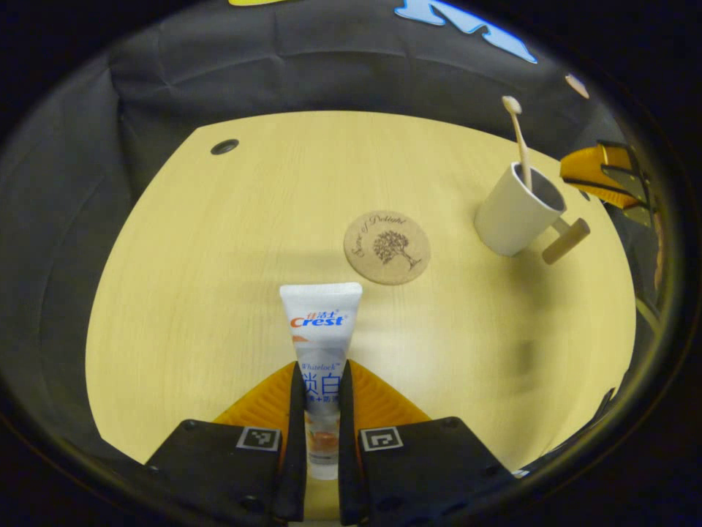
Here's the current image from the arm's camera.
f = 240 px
Question: In the actual world, the white toothpaste tube located at (320, 322) is how far from the light wooden desktop located at (205, 293) in centimeters? Tell me briefly.
Answer: Around 18.9 cm.

Question: What's the camera's distance to the light wooden desktop located at (205, 293) in centimeters? Tell me briefly.
Answer: The light wooden desktop located at (205, 293) sits about 22.8 cm away.

Question: At what distance from the camera does the spot at (513, 241) appear in centimeters? Tell me briefly.
Answer: It's roughly 24.1 cm from the lens.

Question: Estimate how far the round cork coaster located at (387, 247) lies from the spot at (319, 331) in the physical scene. Measure in centimeters. Tell me briefly.
Answer: Looks like 17.7 cm.

Question: Estimate the camera's range to the round cork coaster located at (387, 247). Measure in centimeters. Tell me briefly.
Answer: It's roughly 27.0 cm from the lens.

